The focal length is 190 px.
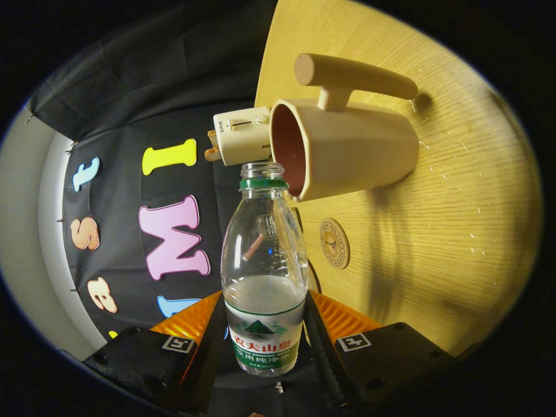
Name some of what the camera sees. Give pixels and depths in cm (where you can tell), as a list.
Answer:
- clear uncapped plastic water bottle (264, 272)
- beige wooden-handled cup (350, 145): 10.2 cm

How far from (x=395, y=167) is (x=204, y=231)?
68.0cm

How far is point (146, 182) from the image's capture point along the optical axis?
27.53 inches

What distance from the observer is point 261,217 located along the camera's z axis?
0.371ft

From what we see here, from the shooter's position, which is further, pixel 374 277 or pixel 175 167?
pixel 175 167

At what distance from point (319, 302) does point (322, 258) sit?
29.0 centimetres

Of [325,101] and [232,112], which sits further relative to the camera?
[232,112]

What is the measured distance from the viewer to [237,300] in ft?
0.334

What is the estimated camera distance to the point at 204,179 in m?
0.726

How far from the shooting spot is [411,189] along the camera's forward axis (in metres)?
0.142

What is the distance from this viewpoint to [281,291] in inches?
4.09

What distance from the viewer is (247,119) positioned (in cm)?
41.4

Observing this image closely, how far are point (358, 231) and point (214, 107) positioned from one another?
990 millimetres

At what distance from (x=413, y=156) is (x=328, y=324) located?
15.1cm

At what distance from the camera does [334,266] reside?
34.1 cm

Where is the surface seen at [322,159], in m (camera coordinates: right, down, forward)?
(0.026, -0.032, 0.104)

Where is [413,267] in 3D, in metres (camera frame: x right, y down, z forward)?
(0.138, 0.066, 0.148)
